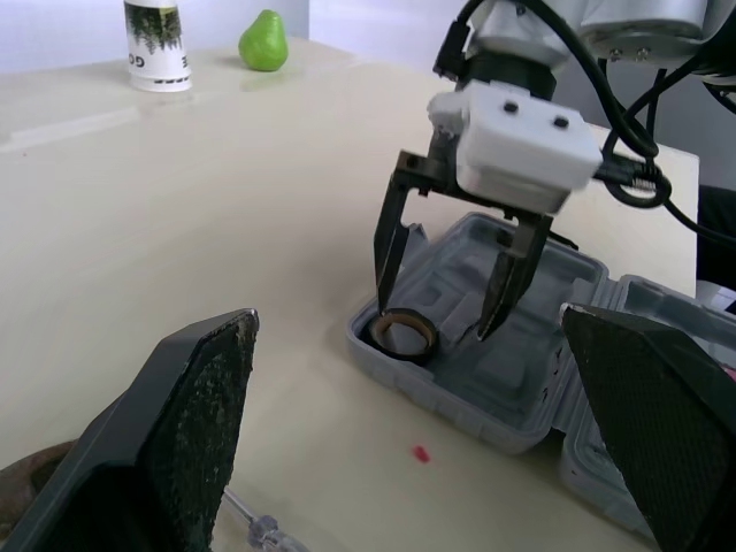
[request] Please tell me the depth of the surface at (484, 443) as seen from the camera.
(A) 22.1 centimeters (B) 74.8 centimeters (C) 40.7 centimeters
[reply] A
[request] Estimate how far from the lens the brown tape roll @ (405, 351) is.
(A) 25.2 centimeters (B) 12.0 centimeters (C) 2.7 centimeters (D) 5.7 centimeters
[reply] A
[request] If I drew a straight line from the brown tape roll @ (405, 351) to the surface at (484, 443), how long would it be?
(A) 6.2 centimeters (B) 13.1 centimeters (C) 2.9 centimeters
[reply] A
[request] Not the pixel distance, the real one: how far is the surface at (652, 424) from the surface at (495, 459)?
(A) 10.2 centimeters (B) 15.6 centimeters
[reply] B
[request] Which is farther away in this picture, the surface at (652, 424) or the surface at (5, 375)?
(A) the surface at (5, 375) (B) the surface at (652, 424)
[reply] A
